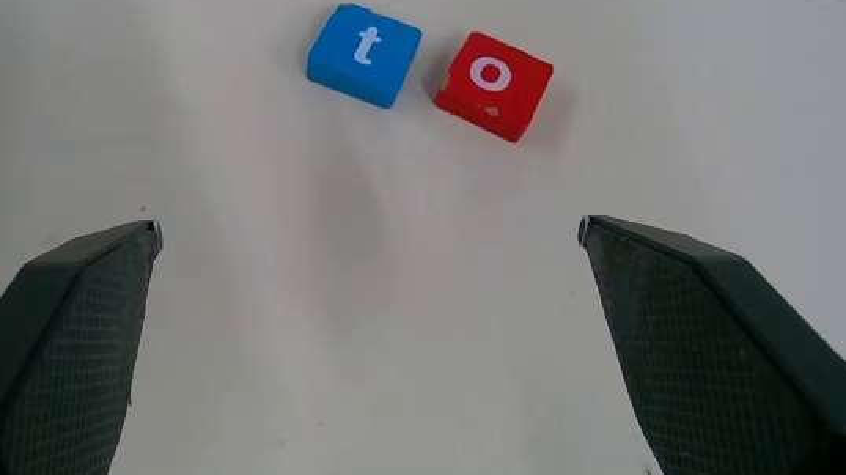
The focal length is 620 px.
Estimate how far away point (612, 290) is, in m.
0.09
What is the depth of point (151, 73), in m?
0.22
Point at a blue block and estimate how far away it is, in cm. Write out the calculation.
Pixel: (364, 49)
Endpoints: (319, 37), (406, 70)
Size in pixels = √((406 - 319)² + (70 - 37)²) = 93 px
Physical size ≈ 3.3 cm
Distance from the camera = focal length × physical size / size in pixels = 620 × 3.3 / 93 = 22.0 cm
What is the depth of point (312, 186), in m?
0.20
